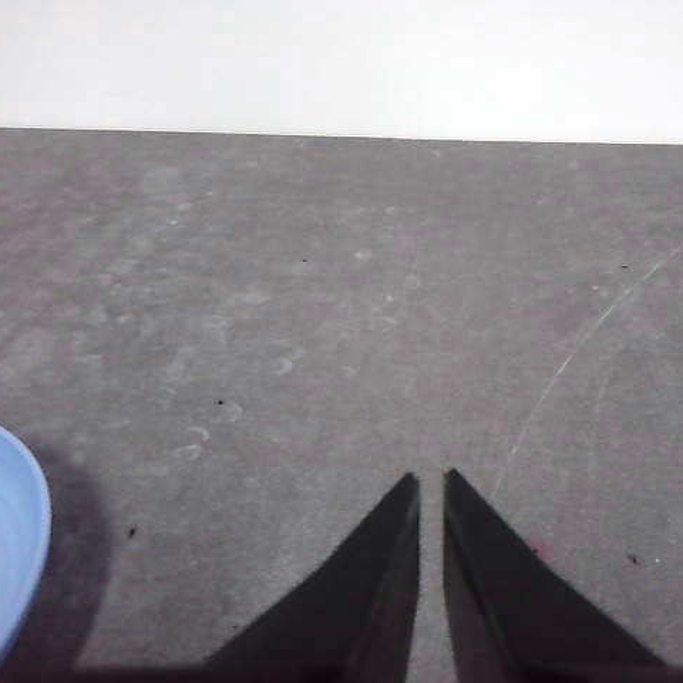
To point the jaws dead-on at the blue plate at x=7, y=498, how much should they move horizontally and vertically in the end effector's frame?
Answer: left by 164 mm, then down by 76 mm
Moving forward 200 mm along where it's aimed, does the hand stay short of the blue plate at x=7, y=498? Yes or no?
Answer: no
